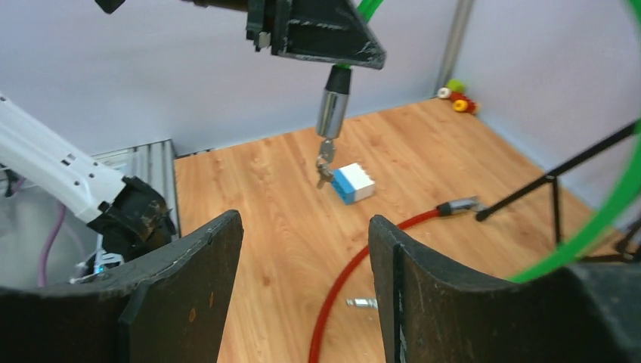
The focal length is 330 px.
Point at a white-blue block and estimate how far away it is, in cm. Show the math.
Location: (353, 183)
Endpoints: (341, 167), (363, 199)
Span in pixels = √((363 − 341)² + (199 − 167)²) = 39 px
True span ≈ 7.3 cm
Depth = focal length × true span / span in pixels = 330 × 7.3 / 39 = 61.8 cm
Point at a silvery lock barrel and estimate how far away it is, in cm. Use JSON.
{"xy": [331, 113], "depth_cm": 26.4}
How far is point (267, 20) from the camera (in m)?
0.21
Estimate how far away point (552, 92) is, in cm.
62.2
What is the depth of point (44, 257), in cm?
52.0
